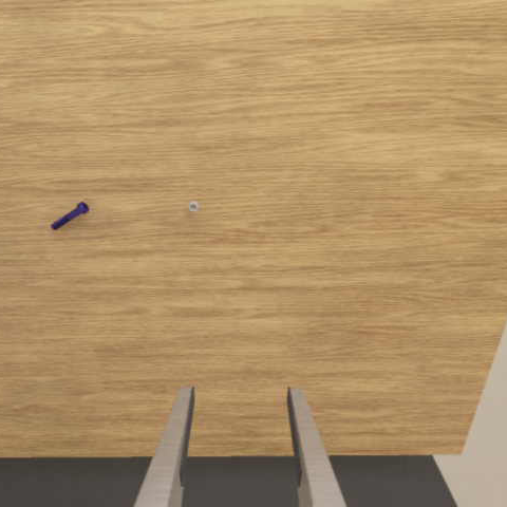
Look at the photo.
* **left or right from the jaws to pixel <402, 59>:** right
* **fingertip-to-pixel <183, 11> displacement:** left by 5 centimeters; up by 15 centimeters; forward by 27 centimeters
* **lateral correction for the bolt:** left
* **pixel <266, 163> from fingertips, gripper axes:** right by 2 centimeters; up by 2 centimeters; forward by 26 centimeters
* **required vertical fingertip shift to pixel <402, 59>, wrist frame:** up by 11 centimeters
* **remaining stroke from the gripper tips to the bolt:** 25 centimeters
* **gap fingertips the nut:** 27 centimeters
